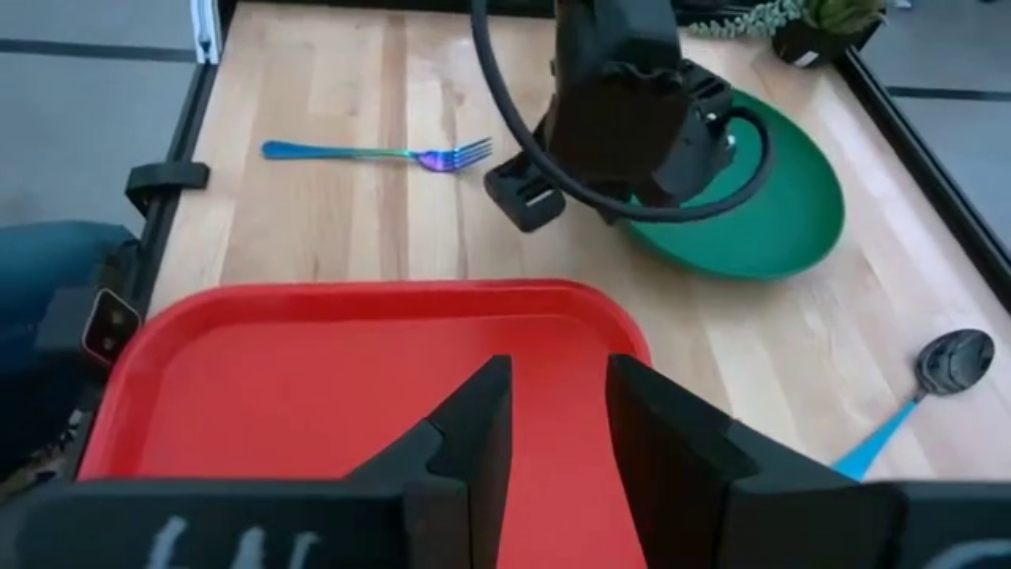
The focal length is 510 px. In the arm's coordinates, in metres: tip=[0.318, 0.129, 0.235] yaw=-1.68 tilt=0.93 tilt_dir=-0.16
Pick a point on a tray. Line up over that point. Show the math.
Tray: at (278, 376)
Where the gripper would land: (496, 526)
Offset right in the image ≈ -0.150 m
Offset up in the image ≈ 0.090 m
Image right, in the arm's axes = (cos(yaw), sin(yaw)) = (cos(-1.68), sin(-1.68)) = (-0.109, -0.994)
Image up, in the arm's axes = (-sin(yaw), cos(yaw)) = (0.994, -0.109)
Move = offset right * image right + offset up * image up = -0.150 * (-0.109, -0.994) + 0.090 * (0.994, -0.109) = (0.106, 0.139) m
New position = tip + move = (0.318, 0.129) + (0.106, 0.139) = (0.424, 0.268) m
Distance to move = sqrt(0.106^2 + 0.139^2) = 0.175 m
Lined up to begin with (within 0.02 m)? 0.175 >= 0.02, so no
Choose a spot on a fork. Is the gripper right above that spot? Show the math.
Fork: at (439, 160)
Where the gripper would land: (496, 526)
Offset right in the image ≈ -0.056 m
Offset up in the image ≈ 0.304 m
Image right, in the arm's axes = (cos(yaw), sin(yaw)) = (cos(-1.68), sin(-1.68)) = (-0.109, -0.994)
Image up, in the arm's axes = (-sin(yaw), cos(yaw)) = (0.994, -0.109)
Move = offset right * image right + offset up * image up = -0.056 * (-0.109, -0.994) + 0.304 * (0.994, -0.109) = (0.308, 0.023) m
New position = tip + move = (0.318, 0.129) + (0.308, 0.023) = (0.626, 0.152) m
Distance to move = sqrt(0.308^2 + 0.023^2) = 0.309 m
Lined up (within 0.02 m)? 0.309 >= 0.02, so no
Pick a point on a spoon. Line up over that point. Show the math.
Spoon: at (956, 356)
Where the gripper would land: (496, 526)
Offset right in the image ≈ 0.356 m
Offset up in the image ≈ 0.123 m
Image right, in the arm's axes = (cos(yaw), sin(yaw)) = (cos(-1.68), sin(-1.68)) = (-0.109, -0.994)
Image up, in the arm's axes = (-sin(yaw), cos(yaw)) = (0.994, -0.109)
Move = offset right * image right + offset up * image up = 0.356 * (-0.109, -0.994) + 0.123 * (0.994, -0.109) = (0.083, -0.367) m
New position = tip + move = (0.318, 0.129) + (0.083, -0.367) = (0.401, -0.238) m
Distance to move = sqrt(0.083^2 + (-0.367)^2) = 0.376 m
Lined up to begin with (within 0.02 m)? 0.376 >= 0.02, so no
